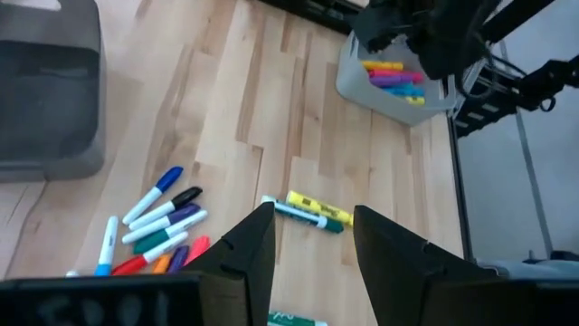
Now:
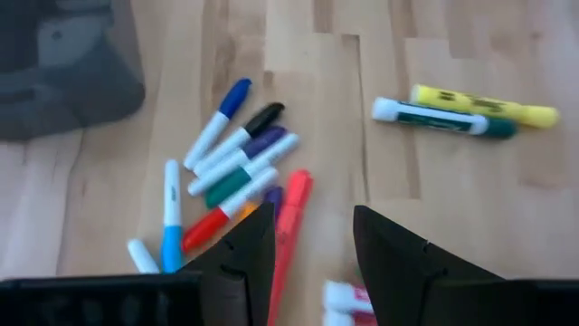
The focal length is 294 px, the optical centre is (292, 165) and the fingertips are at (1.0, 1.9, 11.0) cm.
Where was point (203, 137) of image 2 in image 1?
[140, 203]
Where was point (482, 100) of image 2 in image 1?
[326, 207]
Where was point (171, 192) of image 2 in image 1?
[109, 239]
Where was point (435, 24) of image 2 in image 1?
[313, 150]
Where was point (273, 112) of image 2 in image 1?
[194, 193]
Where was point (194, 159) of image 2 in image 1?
[131, 218]
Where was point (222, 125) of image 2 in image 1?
[155, 196]
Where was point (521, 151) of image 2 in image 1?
[345, 242]
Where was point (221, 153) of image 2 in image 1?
[151, 216]
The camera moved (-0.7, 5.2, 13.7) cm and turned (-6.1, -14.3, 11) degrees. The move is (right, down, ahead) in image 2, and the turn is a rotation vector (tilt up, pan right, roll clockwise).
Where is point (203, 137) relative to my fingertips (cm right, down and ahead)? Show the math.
Match in image 1: (140, 203)
Lens distortion: small
With the camera's turn undone = (140, 203) rotated by (6.1, 14.3, -11) degrees = (231, 189)
Parallax in y = 189 − 137 = 52 px
Pixels from centre = 189 − 165 = 24 px
Depth = (focal length × move down − pixels from centre × move ahead) ÷ parallax = (294 × 5.2 − 24 × 13.7) ÷ 52 = (1528.8 − 328.8) ÷ 52 = 1200 ÷ 52 = 23.1 cm
Right of the camera = (x − centre x) × depth ÷ focal length = (203 − 292) × 23.1 ÷ 294 = -7.0 cm
Down from the camera = (y − centre y) × depth ÷ focal length = (137 − 165) × 23.1 ÷ 294 = -2.2 cm
From the fingertips = (right, down, depth) − fingertips = (-7.0, -2.2, 23.1) − (1.0, 1.9, 11.0) = (-8.0, -4.1, 12.1) cm
Would closing now pinch that exact spot? no
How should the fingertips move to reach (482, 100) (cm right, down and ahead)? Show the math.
Match in image 1: (326, 207)
Lens distortion: small
With the camera's turn undone = (326, 207) rotated by (6.1, 14.3, -11) degrees = (408, 162)
Parallax in x = 408 − 482 = -74 px
Pixels from centre = 408 − 292 = 116 px
Depth = (focal length × move right − pixels from centre × move ahead) ÷ parallax = (294 × (-0.7) − 116 × 13.7) ÷ (-74) = (-205.8 − 1589.2) ÷ (-74) = -1795 ÷ (-74) = 24.3 cm
Right of the camera ≈ 15.9 cm
Down from the camera ≈ -5.4 cm
From the fingertips = (right, down, depth) − fingertips = (15.9, -5.4, 24.3) − (1.0, 1.9, 11.0) = (14.9, -7.3, 13.3) cm
Would closing now pinch that exact spot? no
